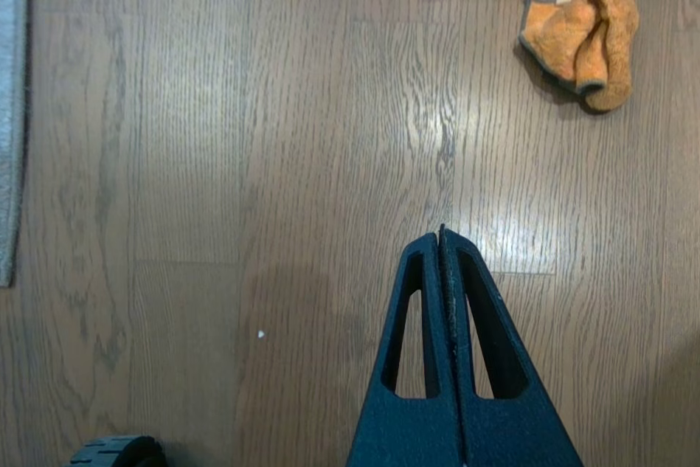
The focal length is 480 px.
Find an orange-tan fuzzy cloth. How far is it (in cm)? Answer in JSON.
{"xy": [577, 32], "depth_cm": 50.5}
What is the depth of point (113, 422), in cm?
58.3
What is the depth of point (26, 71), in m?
0.581
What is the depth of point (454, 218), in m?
0.565
